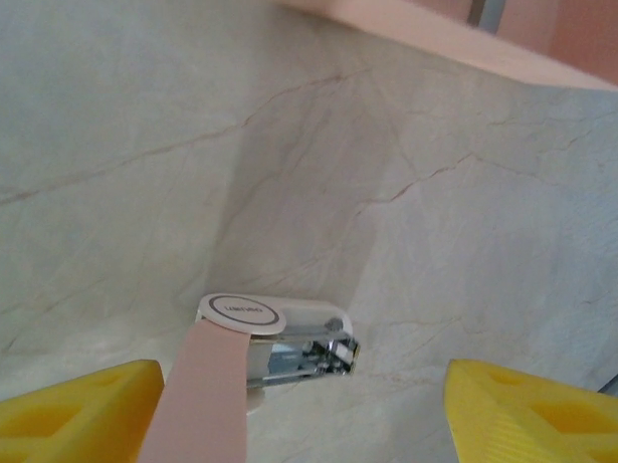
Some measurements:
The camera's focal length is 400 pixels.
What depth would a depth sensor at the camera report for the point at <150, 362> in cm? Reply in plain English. The point at <150, 362> appears at a camera distance of 8.6 cm.
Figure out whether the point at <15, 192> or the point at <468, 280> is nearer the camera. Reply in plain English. The point at <468, 280> and the point at <15, 192> differ in depth, and the closer of them is the point at <15, 192>.
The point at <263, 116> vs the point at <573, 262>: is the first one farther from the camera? No.
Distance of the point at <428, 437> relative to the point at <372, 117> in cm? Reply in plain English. Between the point at <372, 117> and the point at <428, 437>, the distance is 18.2 cm.
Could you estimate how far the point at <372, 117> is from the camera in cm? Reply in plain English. The depth of the point at <372, 117> is 14.2 cm.
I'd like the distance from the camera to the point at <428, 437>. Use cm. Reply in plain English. The distance between the lens and the point at <428, 437> is 22.3 cm.
